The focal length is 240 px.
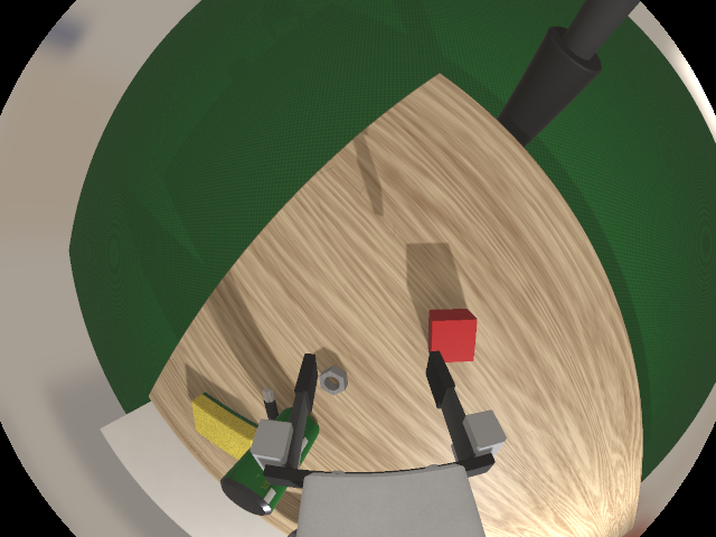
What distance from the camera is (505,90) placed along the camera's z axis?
0.870 m

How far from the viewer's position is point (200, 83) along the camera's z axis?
4.203ft

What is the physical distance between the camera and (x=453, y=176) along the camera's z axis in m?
0.198

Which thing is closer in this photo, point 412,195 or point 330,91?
point 412,195

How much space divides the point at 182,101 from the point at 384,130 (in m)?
2.295

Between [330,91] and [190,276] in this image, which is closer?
[330,91]

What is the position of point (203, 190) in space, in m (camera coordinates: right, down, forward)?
(-1.003, -0.503, 1.291)

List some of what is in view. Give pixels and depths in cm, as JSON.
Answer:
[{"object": "can", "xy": [252, 481], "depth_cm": 13.0}, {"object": "nut", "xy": [330, 385], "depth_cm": 23.2}, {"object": "plug", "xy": [270, 404], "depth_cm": 24.5}, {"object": "cube", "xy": [452, 333], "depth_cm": 17.4}, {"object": "sponge", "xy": [223, 425], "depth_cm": 24.6}]

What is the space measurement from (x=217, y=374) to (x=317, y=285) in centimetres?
20.8

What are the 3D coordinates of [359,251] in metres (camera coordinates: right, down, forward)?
(0.002, -0.016, 0.222)

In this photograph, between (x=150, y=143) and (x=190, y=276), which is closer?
(x=190, y=276)

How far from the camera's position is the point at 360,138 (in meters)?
0.213

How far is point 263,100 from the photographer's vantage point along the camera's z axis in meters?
1.161

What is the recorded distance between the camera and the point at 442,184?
0.201 meters

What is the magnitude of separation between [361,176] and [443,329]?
153 millimetres

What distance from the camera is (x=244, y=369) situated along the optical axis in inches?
10.37

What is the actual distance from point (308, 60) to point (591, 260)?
5.437 feet

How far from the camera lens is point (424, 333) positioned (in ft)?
0.703
